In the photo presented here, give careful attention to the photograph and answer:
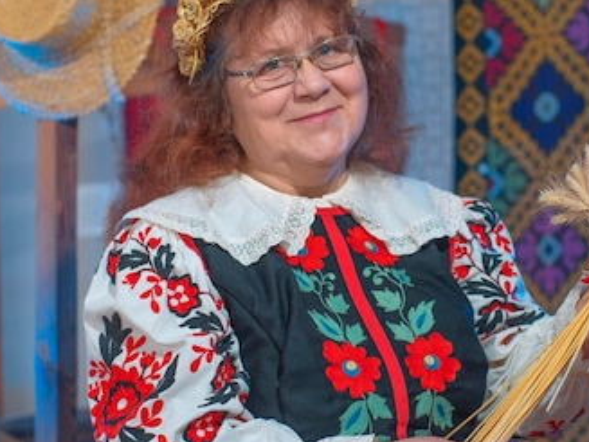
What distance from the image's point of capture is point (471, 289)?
2.10 metres

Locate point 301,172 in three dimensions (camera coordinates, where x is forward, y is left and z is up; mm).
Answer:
(2023, -11, 73)

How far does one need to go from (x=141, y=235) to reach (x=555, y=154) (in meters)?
2.43

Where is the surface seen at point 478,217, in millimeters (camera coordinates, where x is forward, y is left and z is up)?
(2182, -301, 6)

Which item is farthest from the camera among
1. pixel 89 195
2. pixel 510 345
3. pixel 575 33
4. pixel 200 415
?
pixel 89 195

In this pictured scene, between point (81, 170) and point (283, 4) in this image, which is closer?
point (283, 4)

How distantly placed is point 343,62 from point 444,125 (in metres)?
2.27

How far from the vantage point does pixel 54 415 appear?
9.90 ft

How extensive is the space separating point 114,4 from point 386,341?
1.42 meters

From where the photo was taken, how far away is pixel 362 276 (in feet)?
6.45

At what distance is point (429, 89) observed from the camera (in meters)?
4.23

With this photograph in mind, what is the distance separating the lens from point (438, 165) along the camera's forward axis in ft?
13.9

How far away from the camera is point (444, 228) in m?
2.10

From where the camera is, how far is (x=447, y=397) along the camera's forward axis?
1.94m

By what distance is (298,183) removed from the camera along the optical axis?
205cm

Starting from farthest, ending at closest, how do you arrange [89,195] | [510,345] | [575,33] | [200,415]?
[89,195] > [575,33] > [510,345] > [200,415]

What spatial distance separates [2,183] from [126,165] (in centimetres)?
332

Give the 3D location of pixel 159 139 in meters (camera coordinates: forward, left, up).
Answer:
(2.14, 0.21, 0.13)

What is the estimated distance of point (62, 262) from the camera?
3.04 meters

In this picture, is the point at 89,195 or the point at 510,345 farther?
the point at 89,195

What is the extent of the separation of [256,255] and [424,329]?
0.27m

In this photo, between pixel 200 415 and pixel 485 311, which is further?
pixel 485 311

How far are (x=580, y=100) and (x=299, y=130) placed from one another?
2.29 m
